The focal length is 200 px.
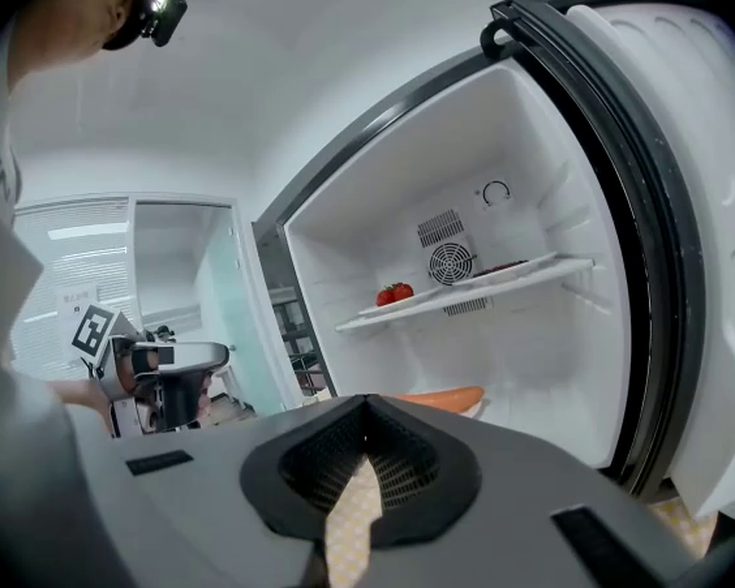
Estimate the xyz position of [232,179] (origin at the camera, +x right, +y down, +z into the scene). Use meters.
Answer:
(-1.345, -1.162, 1.611)

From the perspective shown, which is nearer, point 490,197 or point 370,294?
point 490,197

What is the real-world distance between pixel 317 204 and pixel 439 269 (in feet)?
0.783

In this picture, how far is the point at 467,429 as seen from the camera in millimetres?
65

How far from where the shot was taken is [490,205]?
0.282 m

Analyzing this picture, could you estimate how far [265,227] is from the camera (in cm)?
182.4

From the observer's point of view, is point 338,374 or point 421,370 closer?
point 338,374

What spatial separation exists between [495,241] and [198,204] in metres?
2.208

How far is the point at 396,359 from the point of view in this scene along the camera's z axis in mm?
406

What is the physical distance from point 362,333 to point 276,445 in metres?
0.306

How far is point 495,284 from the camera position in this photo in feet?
0.581

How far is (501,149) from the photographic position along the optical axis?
20.8 cm

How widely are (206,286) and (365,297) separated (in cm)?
198.0

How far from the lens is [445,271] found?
349 mm

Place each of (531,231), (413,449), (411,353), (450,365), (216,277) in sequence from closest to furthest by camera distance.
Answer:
1. (413,449)
2. (531,231)
3. (450,365)
4. (411,353)
5. (216,277)

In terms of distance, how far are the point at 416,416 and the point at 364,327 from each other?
28.9 centimetres

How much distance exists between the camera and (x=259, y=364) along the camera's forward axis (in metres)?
1.540

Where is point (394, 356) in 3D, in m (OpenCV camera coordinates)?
(0.057, 0.133, 0.403)

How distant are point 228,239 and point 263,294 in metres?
0.658

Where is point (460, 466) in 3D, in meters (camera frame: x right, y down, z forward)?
(0.029, 0.053, 0.045)

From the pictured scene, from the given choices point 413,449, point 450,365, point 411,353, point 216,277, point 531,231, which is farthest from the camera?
point 216,277

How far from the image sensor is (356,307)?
1.196ft

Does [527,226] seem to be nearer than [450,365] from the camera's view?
Yes
